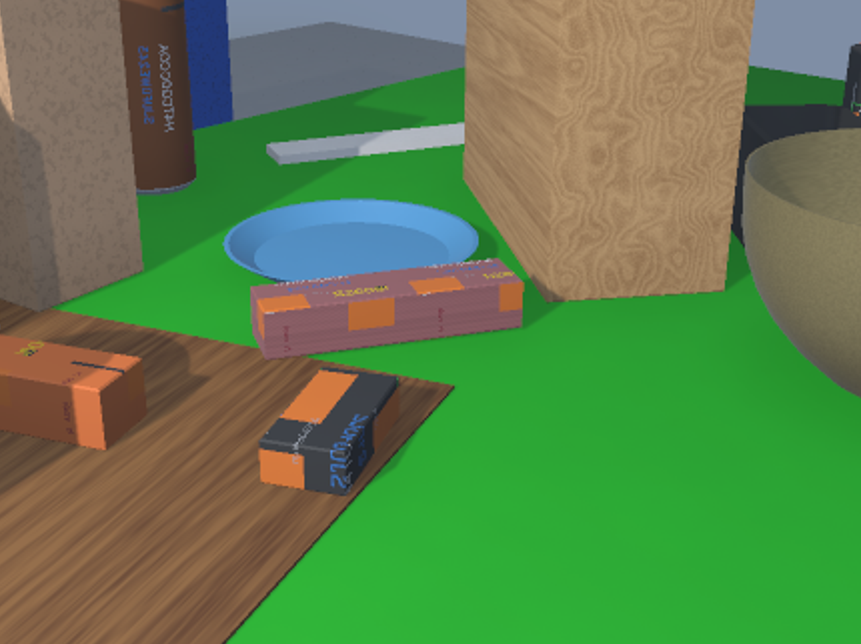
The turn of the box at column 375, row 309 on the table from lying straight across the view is 18 degrees.
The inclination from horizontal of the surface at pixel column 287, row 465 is 90 degrees.
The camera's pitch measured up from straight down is 66 degrees.
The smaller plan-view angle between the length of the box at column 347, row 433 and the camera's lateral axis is 74 degrees.
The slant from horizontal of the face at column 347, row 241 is 0 degrees.
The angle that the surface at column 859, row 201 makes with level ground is 77 degrees.
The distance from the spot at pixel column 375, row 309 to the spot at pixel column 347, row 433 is 11.5 centimeters.
